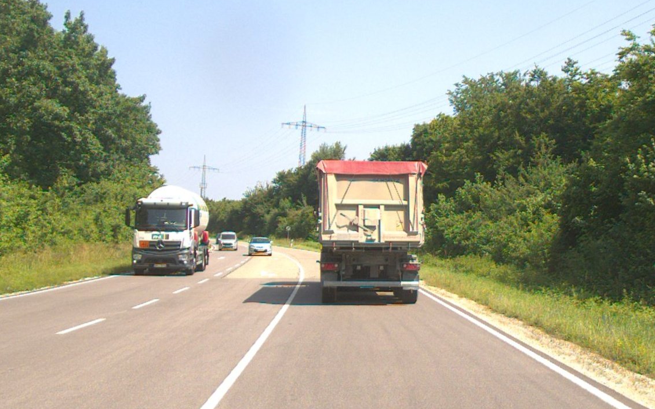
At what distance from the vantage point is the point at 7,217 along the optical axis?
37.2m

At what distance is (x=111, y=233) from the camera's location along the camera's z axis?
212 ft

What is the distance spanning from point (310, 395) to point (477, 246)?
38.3m

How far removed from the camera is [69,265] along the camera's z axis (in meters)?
42.3

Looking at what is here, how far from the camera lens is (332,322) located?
700 inches

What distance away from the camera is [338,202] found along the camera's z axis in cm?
2200

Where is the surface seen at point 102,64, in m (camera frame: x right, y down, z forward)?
(-17.43, -10.36, 74.85)

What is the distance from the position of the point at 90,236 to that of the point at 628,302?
39.7 m

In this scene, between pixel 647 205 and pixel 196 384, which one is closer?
pixel 196 384

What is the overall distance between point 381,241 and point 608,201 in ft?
48.0

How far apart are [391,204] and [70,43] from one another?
59294 millimetres

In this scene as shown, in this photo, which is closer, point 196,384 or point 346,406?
point 346,406

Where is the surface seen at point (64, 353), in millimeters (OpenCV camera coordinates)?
(-3518, 1906, 12784)

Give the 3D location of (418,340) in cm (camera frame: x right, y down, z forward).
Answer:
(144, 204, 1460)

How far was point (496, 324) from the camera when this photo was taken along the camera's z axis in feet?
57.8

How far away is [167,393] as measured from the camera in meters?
9.42

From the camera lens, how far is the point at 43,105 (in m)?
63.2

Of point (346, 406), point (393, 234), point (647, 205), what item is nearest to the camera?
point (346, 406)

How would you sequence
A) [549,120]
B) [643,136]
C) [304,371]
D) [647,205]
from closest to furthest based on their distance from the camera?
[304,371], [647,205], [643,136], [549,120]

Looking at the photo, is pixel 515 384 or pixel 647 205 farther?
pixel 647 205

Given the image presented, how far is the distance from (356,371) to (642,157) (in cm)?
1825

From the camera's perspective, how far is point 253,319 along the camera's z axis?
18.4 m

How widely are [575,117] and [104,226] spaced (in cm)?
3143
